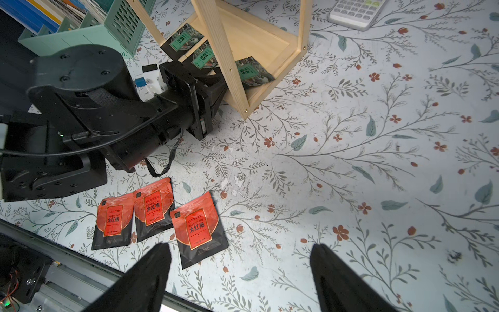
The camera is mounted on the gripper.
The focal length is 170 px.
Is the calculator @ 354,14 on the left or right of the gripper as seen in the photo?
right

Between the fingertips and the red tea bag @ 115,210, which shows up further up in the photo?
The red tea bag @ 115,210 is further up in the photo.

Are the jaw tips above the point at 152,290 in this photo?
Yep.

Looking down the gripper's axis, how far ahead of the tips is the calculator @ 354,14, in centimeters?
35.5 cm in the pointing direction.

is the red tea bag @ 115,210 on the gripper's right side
Nope

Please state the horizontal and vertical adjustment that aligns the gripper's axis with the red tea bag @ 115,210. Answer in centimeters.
Move the gripper 24.6 cm to the left and 15.6 cm down.

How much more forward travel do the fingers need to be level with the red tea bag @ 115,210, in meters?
Roughly 0.190 m.

